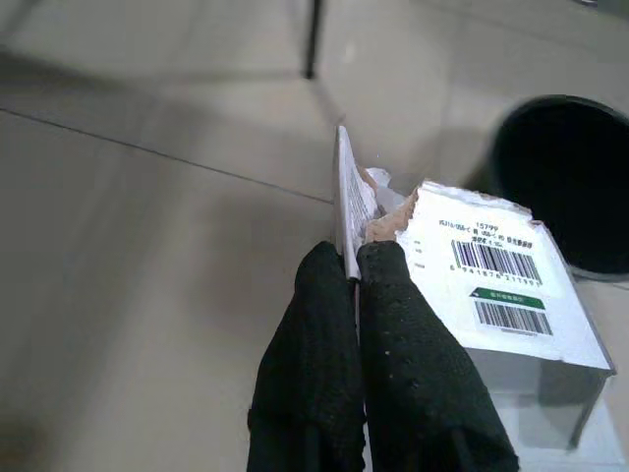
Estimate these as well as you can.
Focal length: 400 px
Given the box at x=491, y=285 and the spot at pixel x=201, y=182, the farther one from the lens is the spot at pixel x=201, y=182.
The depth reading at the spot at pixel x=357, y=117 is 73.7 cm.
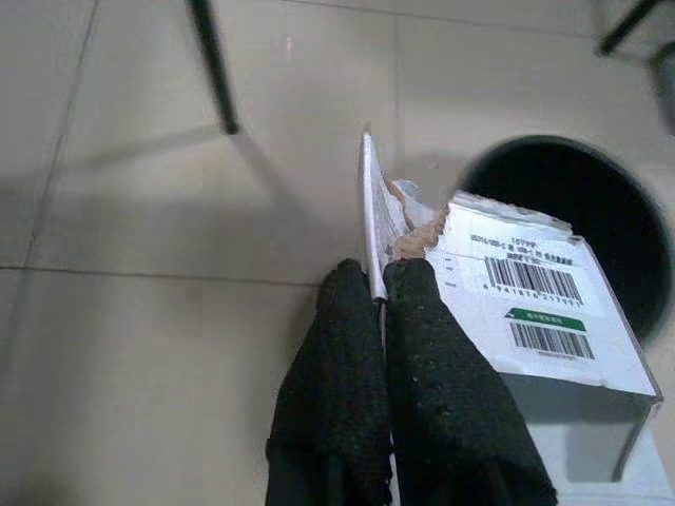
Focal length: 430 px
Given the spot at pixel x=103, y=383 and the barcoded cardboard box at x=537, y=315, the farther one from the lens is the spot at pixel x=103, y=383.
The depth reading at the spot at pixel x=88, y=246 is 60.7 cm.
